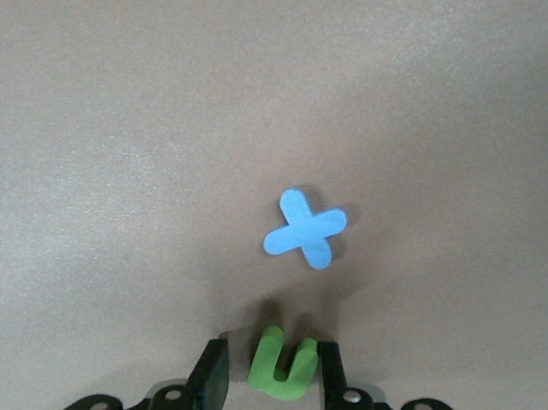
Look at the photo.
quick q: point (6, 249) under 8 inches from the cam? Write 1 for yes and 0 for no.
1
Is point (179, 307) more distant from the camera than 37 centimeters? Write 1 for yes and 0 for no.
0
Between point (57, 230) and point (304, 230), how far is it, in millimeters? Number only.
96
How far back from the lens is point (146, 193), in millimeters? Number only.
153
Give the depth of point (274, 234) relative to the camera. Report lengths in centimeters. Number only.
14.1
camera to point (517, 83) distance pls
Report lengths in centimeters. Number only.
13.0
